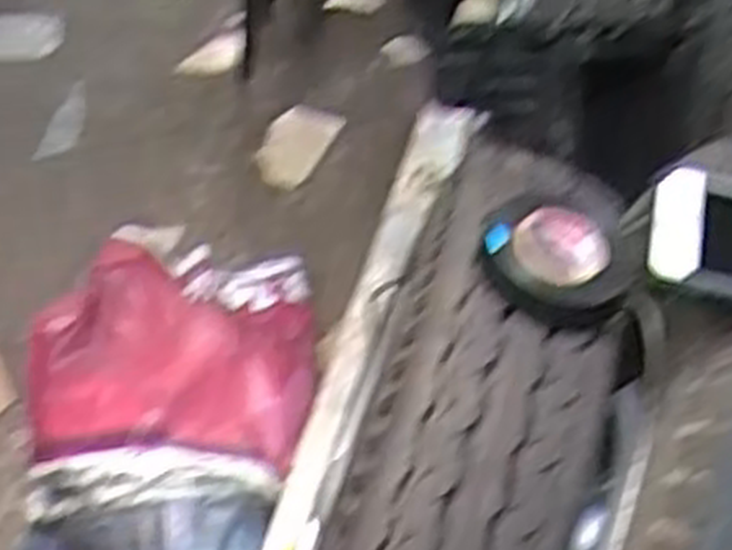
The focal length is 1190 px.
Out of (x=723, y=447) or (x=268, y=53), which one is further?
(x=268, y=53)

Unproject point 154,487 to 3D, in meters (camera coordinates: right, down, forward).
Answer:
(-0.247, 0.247, 1.375)

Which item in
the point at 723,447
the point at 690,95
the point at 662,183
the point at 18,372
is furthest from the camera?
the point at 18,372

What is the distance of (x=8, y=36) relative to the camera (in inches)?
92.85

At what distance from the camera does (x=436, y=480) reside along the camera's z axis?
523 mm

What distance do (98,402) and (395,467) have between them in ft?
3.288

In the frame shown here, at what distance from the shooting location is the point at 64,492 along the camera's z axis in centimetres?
146.3

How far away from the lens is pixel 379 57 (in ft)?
7.377

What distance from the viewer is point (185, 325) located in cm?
160.2

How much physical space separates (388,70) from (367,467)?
177.1 cm

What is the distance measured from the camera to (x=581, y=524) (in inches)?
24.93

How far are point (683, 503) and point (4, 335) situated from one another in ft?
4.766

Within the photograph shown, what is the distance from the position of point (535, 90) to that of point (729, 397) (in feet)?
1.753

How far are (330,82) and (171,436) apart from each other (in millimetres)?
974

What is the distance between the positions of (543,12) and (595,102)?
0.310ft

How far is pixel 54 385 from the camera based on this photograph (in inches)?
59.87

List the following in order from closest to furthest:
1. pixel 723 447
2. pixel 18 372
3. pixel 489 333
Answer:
pixel 723 447, pixel 489 333, pixel 18 372

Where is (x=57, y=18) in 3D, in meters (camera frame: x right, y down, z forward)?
(-0.578, -0.480, 2.226)

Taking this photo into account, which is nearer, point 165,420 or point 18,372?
point 165,420

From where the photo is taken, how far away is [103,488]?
4.655 feet

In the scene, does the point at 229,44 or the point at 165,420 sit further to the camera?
the point at 229,44

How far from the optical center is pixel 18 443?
5.349 ft

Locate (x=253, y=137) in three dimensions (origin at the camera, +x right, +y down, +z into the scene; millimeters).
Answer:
(-202, -246, 2131)
